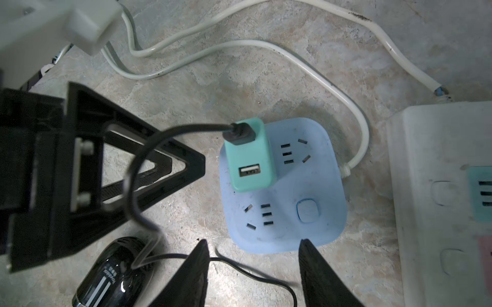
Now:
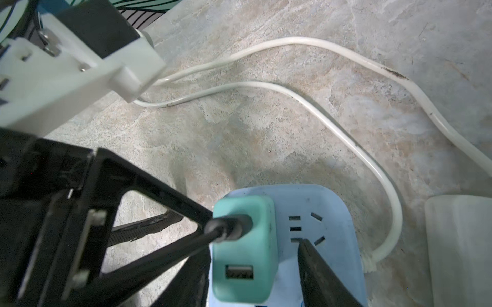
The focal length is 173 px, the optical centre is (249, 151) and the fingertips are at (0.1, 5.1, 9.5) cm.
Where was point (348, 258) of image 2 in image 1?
[329, 166]
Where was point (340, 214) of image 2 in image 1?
[321, 135]
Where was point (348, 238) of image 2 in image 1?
[327, 152]
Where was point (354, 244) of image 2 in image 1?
[332, 156]
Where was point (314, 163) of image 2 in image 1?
[298, 106]
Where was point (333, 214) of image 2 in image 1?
[315, 136]
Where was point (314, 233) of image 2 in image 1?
[301, 154]
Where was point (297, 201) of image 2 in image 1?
[287, 133]
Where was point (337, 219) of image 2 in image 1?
[319, 140]
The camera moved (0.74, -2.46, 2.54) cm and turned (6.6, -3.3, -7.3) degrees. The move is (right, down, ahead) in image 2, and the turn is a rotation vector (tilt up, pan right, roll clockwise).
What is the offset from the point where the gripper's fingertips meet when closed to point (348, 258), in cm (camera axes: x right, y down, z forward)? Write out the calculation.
Same point in image 1: (329, 166)
Lens distortion: small, but non-square pixels can throw off triangulation
Depth by eye: about 10.2 cm
Right of the camera: about 5.8 cm
Down from the camera: about 5.9 cm
From the fingertips = (right, down, depth) - fingertips = (5.8, 5.9, 10.2) - (0.1, 5.1, 9.5) = (5.7, 0.8, 0.7) cm
Between the fingers? no
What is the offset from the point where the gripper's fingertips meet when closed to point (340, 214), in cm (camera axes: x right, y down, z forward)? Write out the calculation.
Same point in image 1: (321, 135)
Lens distortion: small, but non-square pixels can throw off triangulation
Depth by eye: about 10.9 cm
Right of the camera: about 5.7 cm
Down from the camera: about 3.7 cm
From the fingertips = (right, down, depth) - fingertips = (5.7, 3.7, 10.9) - (0.1, 5.1, 9.5) = (5.6, -1.4, 1.4) cm
Between the fingers? no
